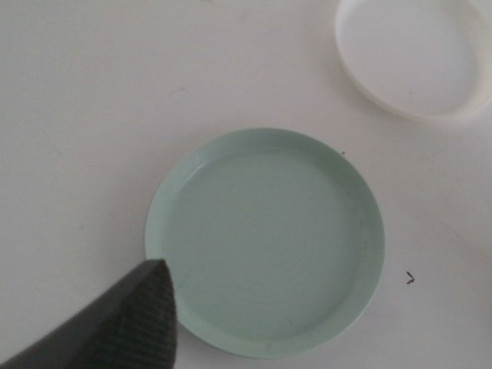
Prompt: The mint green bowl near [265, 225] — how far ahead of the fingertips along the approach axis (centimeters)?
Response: 29.9 centimetres

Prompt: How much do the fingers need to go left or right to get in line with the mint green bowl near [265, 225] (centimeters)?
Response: left by 5.0 centimetres

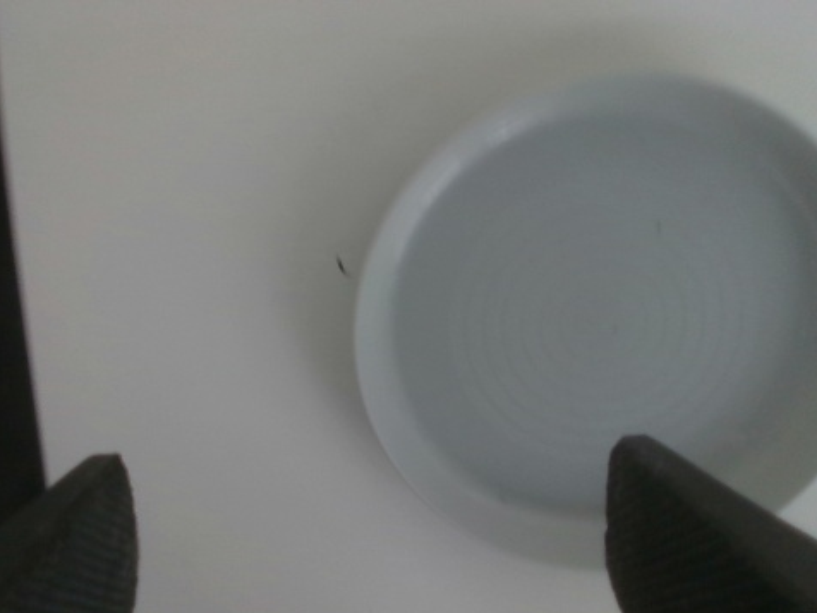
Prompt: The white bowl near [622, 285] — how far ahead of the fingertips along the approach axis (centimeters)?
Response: 16.8 centimetres

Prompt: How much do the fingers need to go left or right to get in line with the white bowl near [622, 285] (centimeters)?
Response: right by 9.6 centimetres

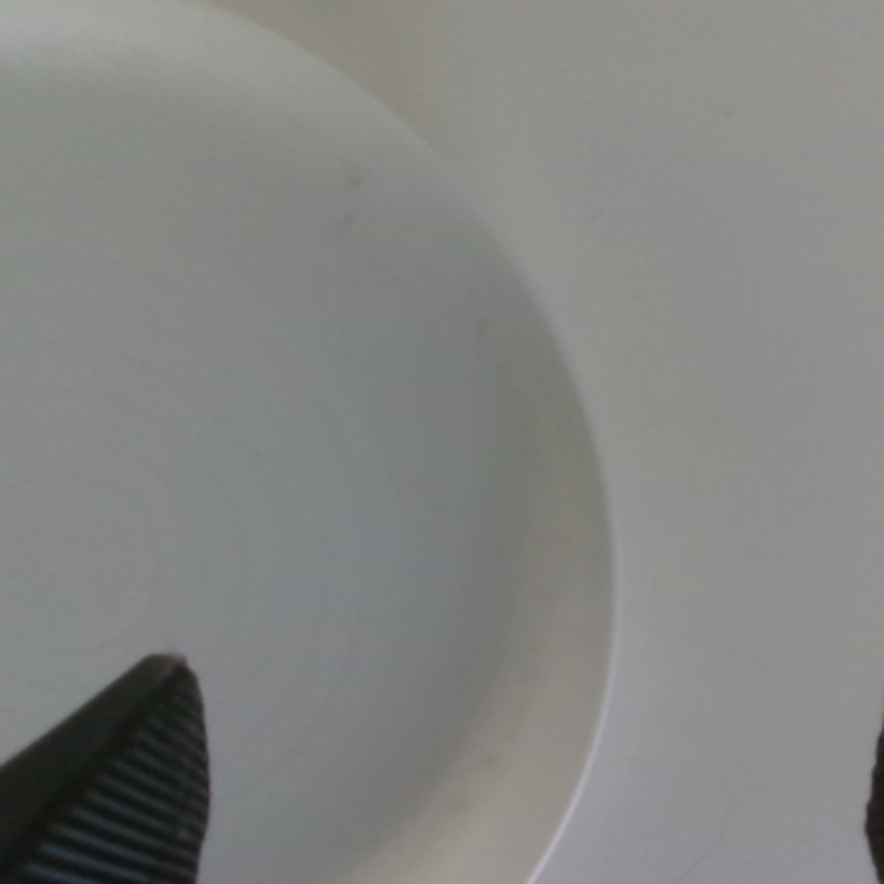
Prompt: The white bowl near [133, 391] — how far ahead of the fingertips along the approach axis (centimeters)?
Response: 7.7 centimetres

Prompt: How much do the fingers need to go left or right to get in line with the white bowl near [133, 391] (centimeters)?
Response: left by 6.5 centimetres

